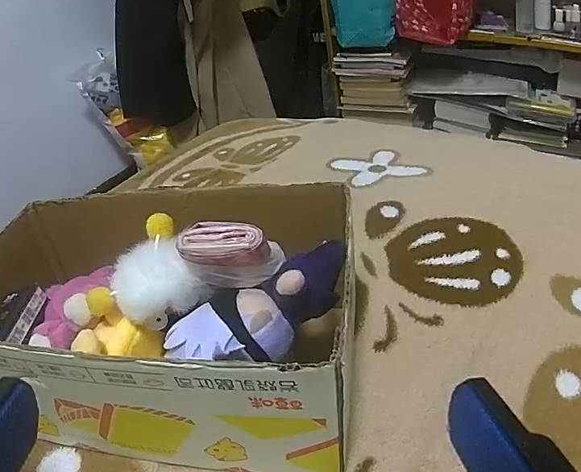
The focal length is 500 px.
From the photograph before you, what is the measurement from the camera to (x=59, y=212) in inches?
13.64

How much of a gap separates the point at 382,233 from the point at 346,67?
0.867 meters

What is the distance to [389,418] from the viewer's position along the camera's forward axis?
0.291m

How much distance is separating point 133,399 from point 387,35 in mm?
1077

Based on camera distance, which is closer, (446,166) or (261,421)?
(261,421)

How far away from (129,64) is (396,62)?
0.659m

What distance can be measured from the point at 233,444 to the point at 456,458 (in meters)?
0.130

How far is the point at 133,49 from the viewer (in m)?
1.126

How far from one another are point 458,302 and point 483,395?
28.0 cm

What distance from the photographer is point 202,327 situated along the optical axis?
0.229 m

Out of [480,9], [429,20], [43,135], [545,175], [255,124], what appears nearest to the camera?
[545,175]

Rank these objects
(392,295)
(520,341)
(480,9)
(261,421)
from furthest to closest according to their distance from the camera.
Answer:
1. (480,9)
2. (392,295)
3. (520,341)
4. (261,421)

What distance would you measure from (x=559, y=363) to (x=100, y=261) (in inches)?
13.78

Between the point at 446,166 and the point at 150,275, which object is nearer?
the point at 150,275

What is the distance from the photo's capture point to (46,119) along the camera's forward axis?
1202 millimetres

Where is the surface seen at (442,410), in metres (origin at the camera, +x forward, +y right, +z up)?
(0.289, 0.097, -0.108)

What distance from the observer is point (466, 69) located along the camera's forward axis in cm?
114.9

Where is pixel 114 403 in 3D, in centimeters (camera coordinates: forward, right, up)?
(23.9, -9.1, -8.8)

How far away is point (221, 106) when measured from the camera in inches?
51.13

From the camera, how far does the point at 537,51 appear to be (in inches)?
40.60

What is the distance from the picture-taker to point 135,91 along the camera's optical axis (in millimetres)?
1181

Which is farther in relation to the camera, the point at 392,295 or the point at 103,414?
the point at 392,295

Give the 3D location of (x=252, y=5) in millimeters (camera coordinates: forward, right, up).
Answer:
(1176, -87, 591)
